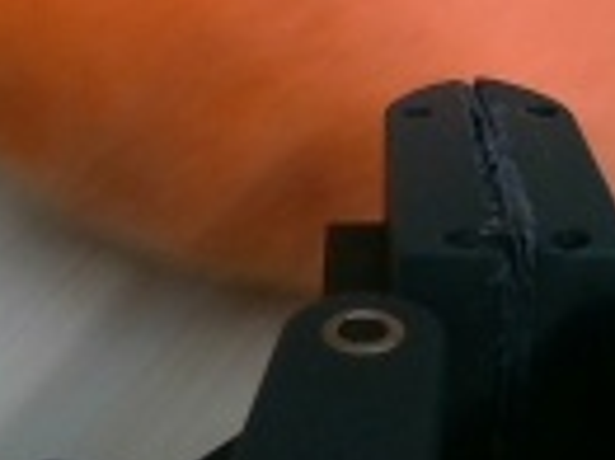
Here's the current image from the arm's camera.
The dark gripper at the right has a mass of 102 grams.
> Guess how far the spot located at x=326, y=21 is from the lens. (in millimetres) Leave out the unit.
128
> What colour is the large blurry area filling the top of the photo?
Orange, turning pinkish at the right
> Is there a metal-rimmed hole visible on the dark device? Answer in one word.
Yes
> What depth does the camera see point x=110, y=241 at? (in millimetres) Leave out the unit.
168
> How far is it from point x=161, y=293 over to the spot located at x=326, y=21? (in millimetres) Leave out the unit.
58
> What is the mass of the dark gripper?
The dark gripper has a mass of 102 grams.
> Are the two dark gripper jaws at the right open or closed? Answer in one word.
Closed
